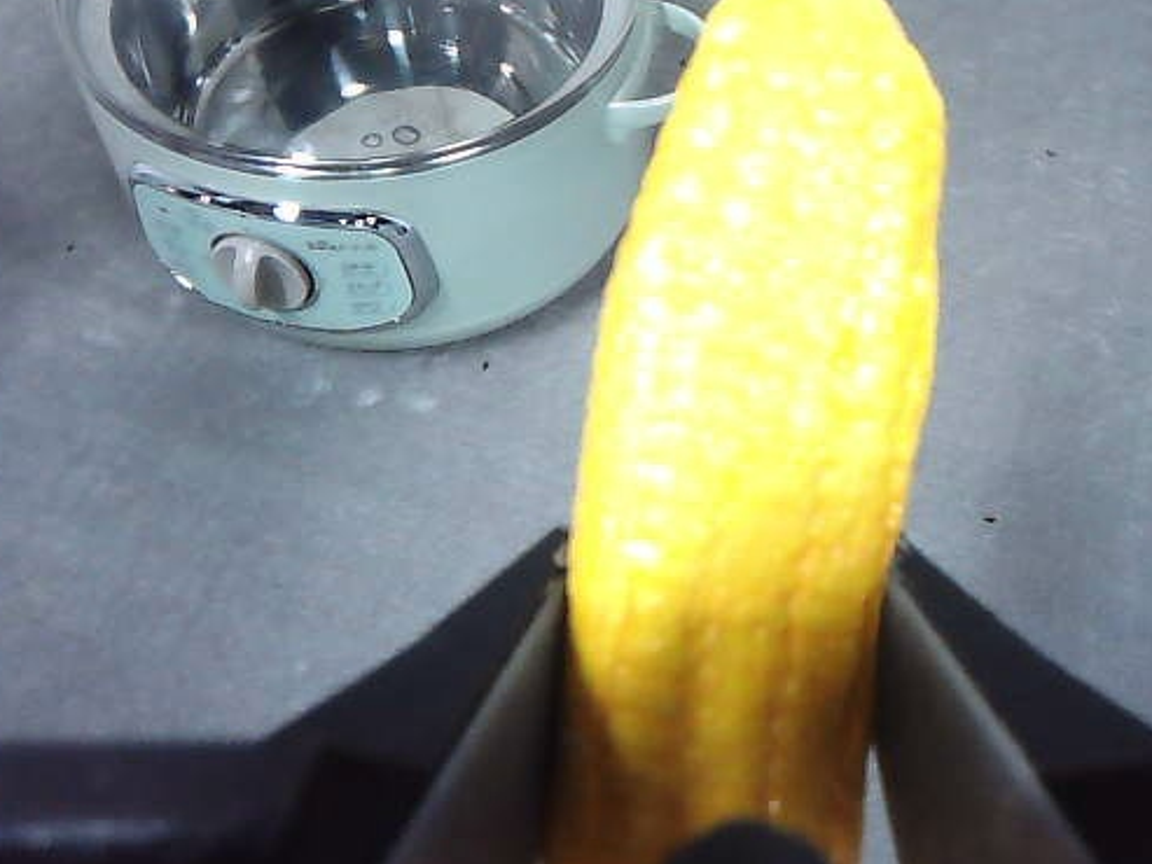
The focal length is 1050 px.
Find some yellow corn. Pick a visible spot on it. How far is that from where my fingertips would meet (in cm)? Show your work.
Where the fingertips would meet: pixel (730, 551), depth ≈ 13.4 cm
Yellow corn: pixel (767, 330), depth ≈ 10.1 cm
Forward = object depth - fingertip depth = 10.1 - 13.4 = -3.3 cm
Right of the fingertips ≈ 0.4 cm
Down from the fingertips ≈ -2.8 cm
Distance = √(forward² + right² + down²) = √((-3.3)² + 0.4² + (-2.8)²) = 4.3 cm
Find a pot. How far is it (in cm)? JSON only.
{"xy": [347, 178], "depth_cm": 39.2}
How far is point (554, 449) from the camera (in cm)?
48.5
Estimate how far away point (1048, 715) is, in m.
0.088
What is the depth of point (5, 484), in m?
0.450
